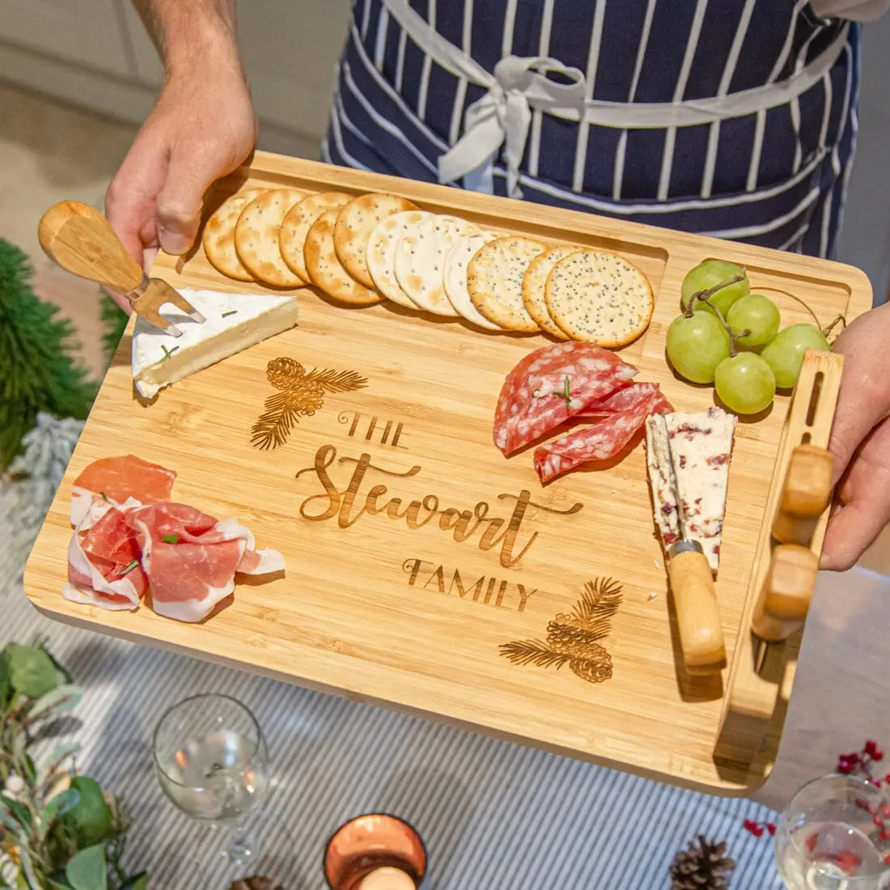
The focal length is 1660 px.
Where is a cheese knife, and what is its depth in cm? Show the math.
Pixel: (693, 595)
Opposite edges: (663, 418), (708, 673)
Apparent size = √((708 − 663)² + (673 − 418)²) = 259 px
Real size ≈ 12.2 cm
Depth = focal length × real size / apparent size = 1660 × 12.2 / 259 = 78.2 cm
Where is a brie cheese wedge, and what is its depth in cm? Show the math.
Pixel: (206, 336)
Opposite edges: (133, 366), (295, 298)
Apparent size = √((295 − 133)² + (366 − 298)²) = 176 px
Real size ≈ 9.5 cm
Depth = focal length × real size / apparent size = 1660 × 9.5 / 176 = 89.6 cm
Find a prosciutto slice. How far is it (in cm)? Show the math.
Pixel: (153, 544)
Opposite edges: (71, 514), (279, 570)
Apparent size = √((279 − 71)² + (570 − 514)²) = 215 px
Real size ≈ 10.8 cm
Depth = focal length × real size / apparent size = 1660 × 10.8 / 215 = 83.4 cm
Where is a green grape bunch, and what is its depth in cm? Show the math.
Pixel: (733, 329)
Opposite edges: (682, 286), (792, 388)
Apparent size = √((792 − 682)² + (388 − 286)²) = 150 px
Real size ≈ 7.9 cm
Depth = focal length × real size / apparent size = 1660 × 7.9 / 150 = 87.4 cm
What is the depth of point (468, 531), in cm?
85.0
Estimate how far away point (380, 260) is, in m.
0.919
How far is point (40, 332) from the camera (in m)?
0.966
